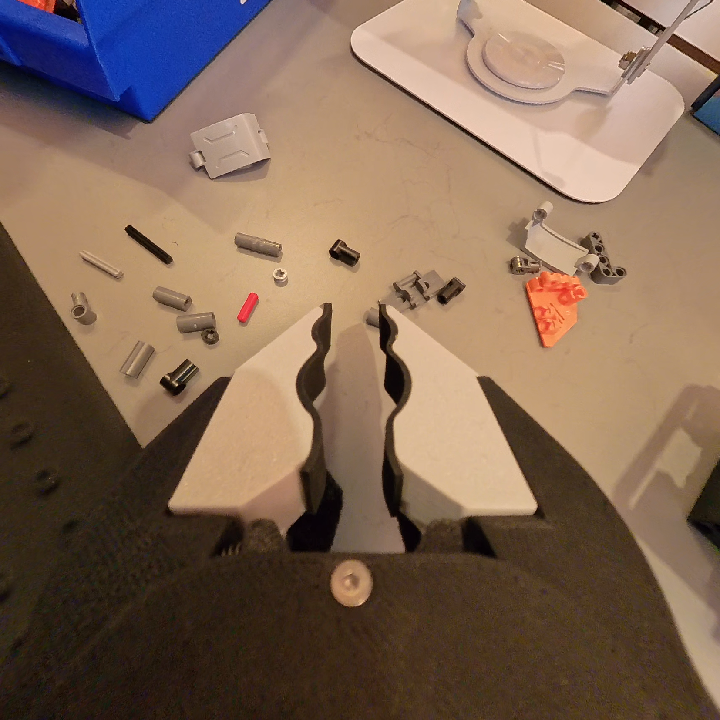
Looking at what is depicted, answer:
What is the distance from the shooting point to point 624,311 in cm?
19.9

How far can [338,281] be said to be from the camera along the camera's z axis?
0.19 metres

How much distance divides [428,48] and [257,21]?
0.13 m

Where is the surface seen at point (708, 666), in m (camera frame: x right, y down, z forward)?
(0.137, 0.120, 0.148)

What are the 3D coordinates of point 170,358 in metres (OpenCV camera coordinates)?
(-0.090, -0.001, 0.165)

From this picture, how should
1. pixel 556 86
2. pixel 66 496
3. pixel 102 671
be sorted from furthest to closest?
pixel 556 86 > pixel 66 496 > pixel 102 671

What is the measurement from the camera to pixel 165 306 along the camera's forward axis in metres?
0.17

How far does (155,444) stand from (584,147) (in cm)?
30.4

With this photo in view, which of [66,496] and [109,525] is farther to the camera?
[66,496]

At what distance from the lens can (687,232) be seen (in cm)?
22.3

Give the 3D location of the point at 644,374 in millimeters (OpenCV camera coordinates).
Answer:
(150, 6, 188)

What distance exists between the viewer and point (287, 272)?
186 mm

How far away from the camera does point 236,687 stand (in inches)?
1.67

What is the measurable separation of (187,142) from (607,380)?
0.907 feet

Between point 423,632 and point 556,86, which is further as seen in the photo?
point 556,86

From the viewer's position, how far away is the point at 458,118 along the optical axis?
23.3cm

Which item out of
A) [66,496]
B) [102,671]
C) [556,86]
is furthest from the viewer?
[556,86]

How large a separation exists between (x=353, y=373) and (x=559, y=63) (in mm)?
282

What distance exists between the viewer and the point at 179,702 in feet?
0.14

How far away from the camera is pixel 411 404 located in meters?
0.09

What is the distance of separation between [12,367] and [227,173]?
14.4 centimetres

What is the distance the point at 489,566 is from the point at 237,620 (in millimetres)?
36
